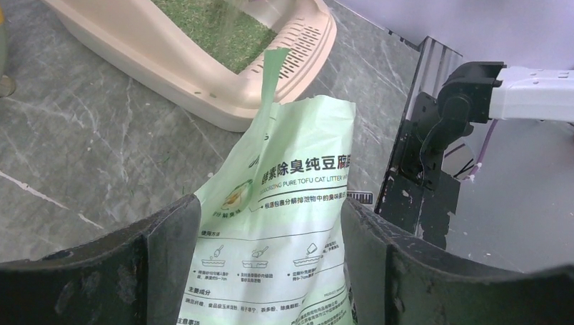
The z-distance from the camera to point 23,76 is 38 cm.
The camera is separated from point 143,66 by 34 cm.
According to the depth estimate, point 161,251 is 10 cm from the camera.
